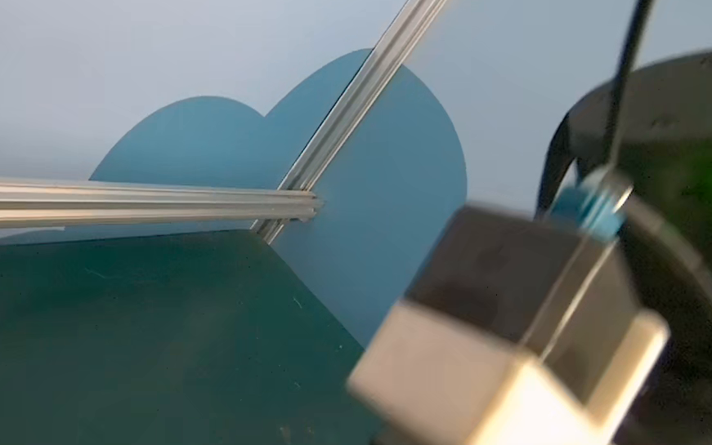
How far does the camera sit from the point at (174, 140) (cm)? Roughly is fine. Reply in plain English.
The photo places the point at (174, 140) at a depth of 59 centimeters.
What's the distance between the point at (469, 100) and the point at (174, 140) (cm)? Roughly is fine. Reply in plain English.
Straight-line distance, the point at (469, 100) to the point at (174, 140): 40 centimeters.
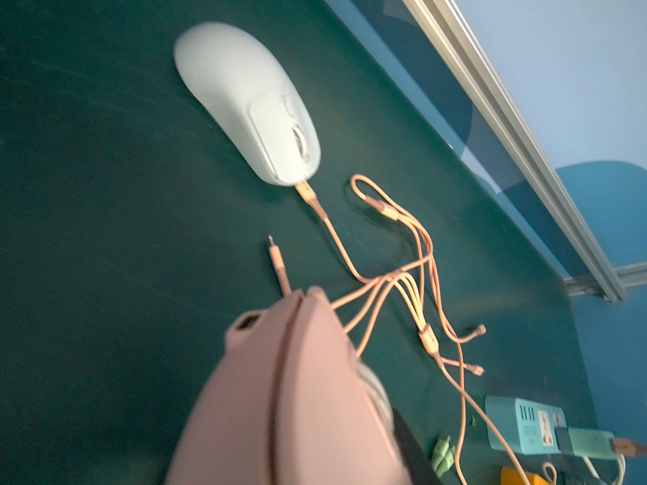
How far does the camera sit from the point at (86, 382) (cm)? Roughly is fine. Reply in plain English.
The photo places the point at (86, 382) at a depth of 11 centimeters.
What's the distance between the point at (402, 356) and the point at (601, 422) (cm)? Roughly is fine. Reply in plain English.
Straight-line distance, the point at (402, 356) to the point at (601, 422): 66 centimeters.
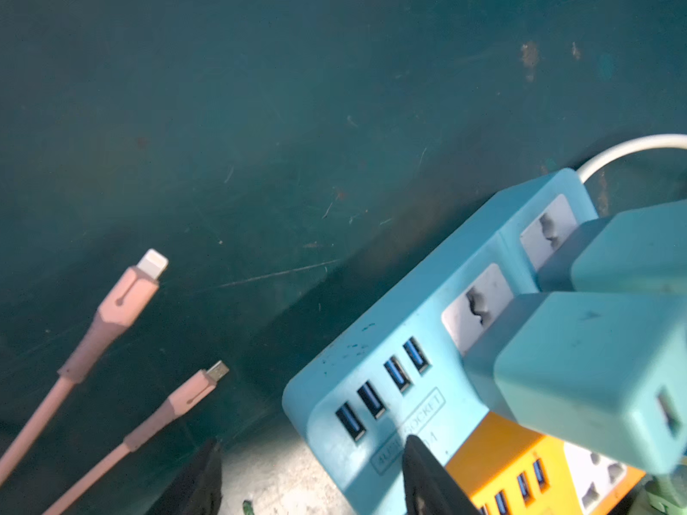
How far does the camera sit from the point at (480, 239) (cm)? Roughly is fine. Reply in plain English.
The photo places the point at (480, 239) at a depth of 12 centimeters.
What's the distance between the point at (480, 239) and the point at (381, 358) (cm)? Roughly is fine. Reply in plain English.
Straight-line distance, the point at (480, 239) to the point at (381, 358): 6 centimeters.
